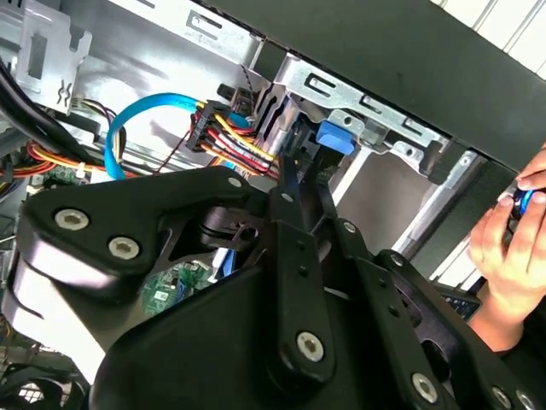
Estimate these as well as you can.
Guess how far point (318, 54) is from the lens. Answer in inches. Digits only.
4.7
From the camera's point of view, is point (438, 149) or point (269, 389) farther away?
point (438, 149)
Please report the distance between the lens and point (439, 367). Answer in inches. Digits only.
3.7
Distance of point (439, 367) relative to point (438, 149)? Answer in inches. Digits only.
3.8
Point (492, 73) closer than point (543, 165)?
Yes.
Guess how far point (446, 325) is from the lens. Answer in inches. Digits only.
3.8
